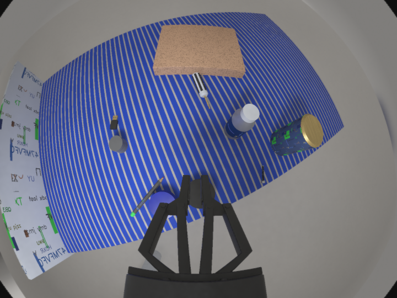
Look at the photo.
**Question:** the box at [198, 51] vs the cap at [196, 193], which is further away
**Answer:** The box.

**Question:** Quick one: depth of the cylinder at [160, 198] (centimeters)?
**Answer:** 26.4 cm.

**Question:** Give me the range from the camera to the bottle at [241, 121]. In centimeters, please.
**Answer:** 24.2 cm.

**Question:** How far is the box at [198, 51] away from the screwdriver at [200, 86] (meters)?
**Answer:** 0.108 m.

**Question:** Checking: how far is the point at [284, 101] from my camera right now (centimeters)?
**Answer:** 35.8 cm.

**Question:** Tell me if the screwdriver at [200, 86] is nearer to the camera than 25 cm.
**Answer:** Nope.

